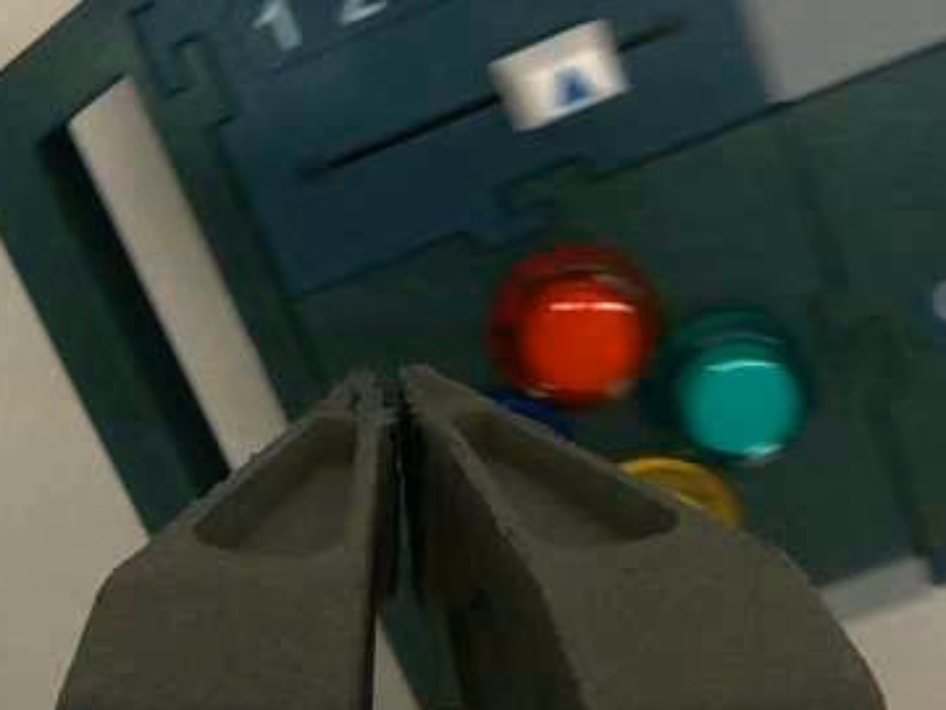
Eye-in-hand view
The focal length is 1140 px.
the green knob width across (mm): 23
